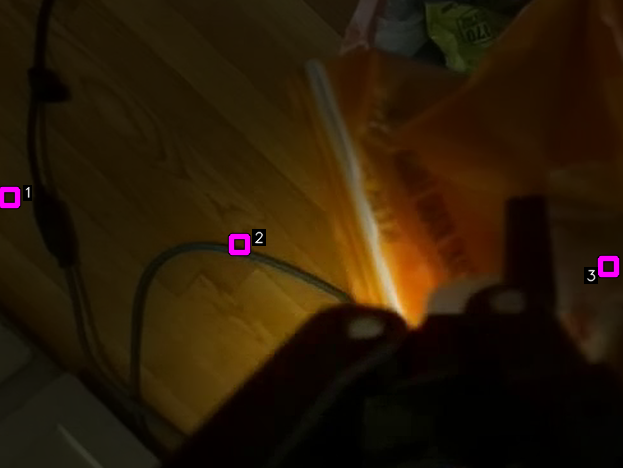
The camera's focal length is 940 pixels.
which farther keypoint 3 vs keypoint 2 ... Keypoint 2.
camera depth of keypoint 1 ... 49.4 in.
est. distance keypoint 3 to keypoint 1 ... 46.0 in.
